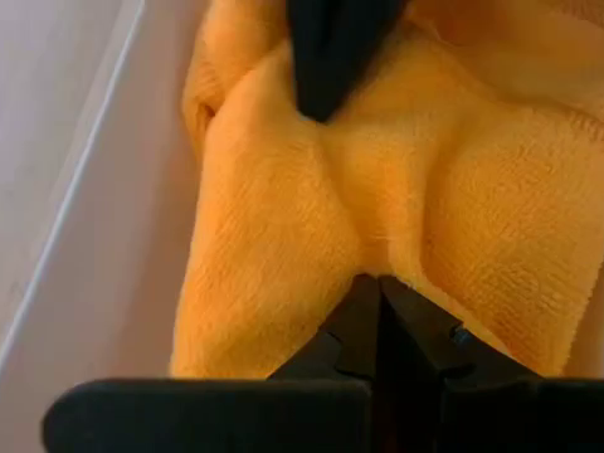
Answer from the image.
- Which one is deeper in the image, pixel <11, 293> or pixel <590, 254>?
A) pixel <11, 293>
B) pixel <590, 254>
- A) pixel <11, 293>
- Which one is deeper in the image, pixel <62, 20> or the orange towels located at <437, 214>?
A) pixel <62, 20>
B) the orange towels located at <437, 214>
- A) pixel <62, 20>
- Taking 8.9cm as the threshold, is pixel <334, 146> beyond it from the camera?
A) Yes
B) No
- A) Yes
- What depth does the camera see pixel <312, 204> at?
A) 7.2cm
B) 4.7cm
C) 10.9cm
- C) 10.9cm
- Check: pixel <194, 272> nearer than 5cm to camera?
A) No
B) Yes
- A) No
- camera to pixel <480, 34> distance pls
A) 6.4cm
B) 11.9cm
- B) 11.9cm
- Find the distance between the orange towels located at <437, 214> and pixel <312, 204>.
A) 3.3cm
B) 1.6cm
- A) 3.3cm
